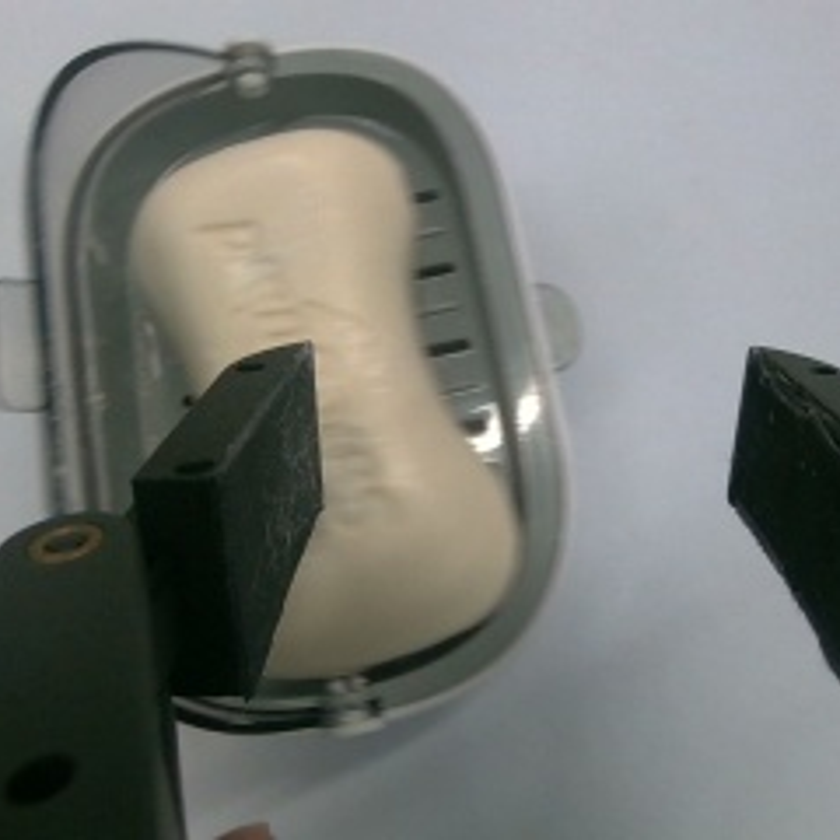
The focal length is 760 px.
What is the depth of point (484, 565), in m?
0.137
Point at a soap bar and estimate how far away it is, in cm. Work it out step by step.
Pixel: (271, 239)
Opposite edges: (240, 143), (410, 651)
Span in the image = sqrt((410 - 240)**2 + (651 - 143)**2) = 536 px
Real span ~ 9.7 cm
Distance from the camera = focal length * real span / span in the image = 760 * 9.7 / 536 = 13.8 cm
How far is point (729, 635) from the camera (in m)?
0.177
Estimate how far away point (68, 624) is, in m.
0.063
